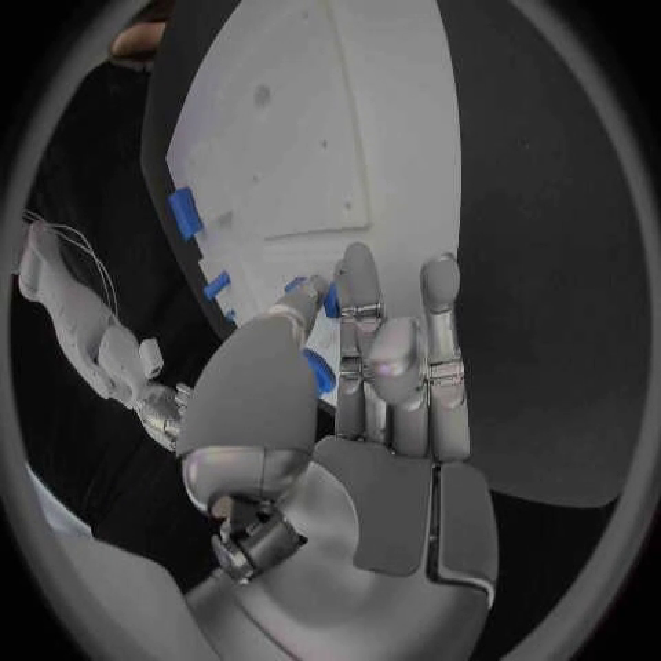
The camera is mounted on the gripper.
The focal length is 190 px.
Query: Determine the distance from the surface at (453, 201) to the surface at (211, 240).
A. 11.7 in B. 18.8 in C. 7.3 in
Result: A.
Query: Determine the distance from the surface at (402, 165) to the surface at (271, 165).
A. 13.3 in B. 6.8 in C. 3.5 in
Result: C.
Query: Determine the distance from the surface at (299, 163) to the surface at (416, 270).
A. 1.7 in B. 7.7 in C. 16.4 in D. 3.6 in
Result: D.
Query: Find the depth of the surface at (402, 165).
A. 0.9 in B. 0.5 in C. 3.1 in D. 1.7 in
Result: C.
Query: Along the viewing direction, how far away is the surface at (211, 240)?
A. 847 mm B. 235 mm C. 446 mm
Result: B.
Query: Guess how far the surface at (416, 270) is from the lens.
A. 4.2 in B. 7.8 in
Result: A.
